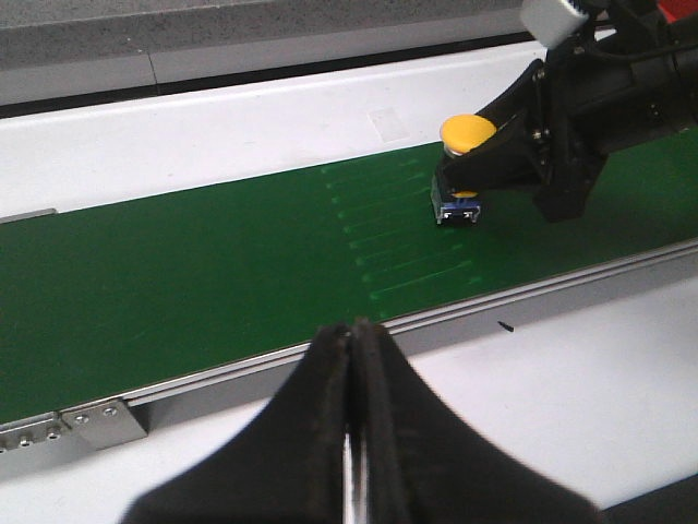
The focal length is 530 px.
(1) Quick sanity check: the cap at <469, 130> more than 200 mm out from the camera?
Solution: Yes.
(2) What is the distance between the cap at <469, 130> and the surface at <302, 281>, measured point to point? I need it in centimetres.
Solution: 14.9 cm.
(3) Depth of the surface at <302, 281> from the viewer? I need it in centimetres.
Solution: 36.6 cm.
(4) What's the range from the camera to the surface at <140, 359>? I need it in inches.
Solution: 12.9 in.
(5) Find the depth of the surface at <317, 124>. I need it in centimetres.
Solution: 56.1 cm.
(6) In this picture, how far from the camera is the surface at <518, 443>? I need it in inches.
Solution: 14.9 in.
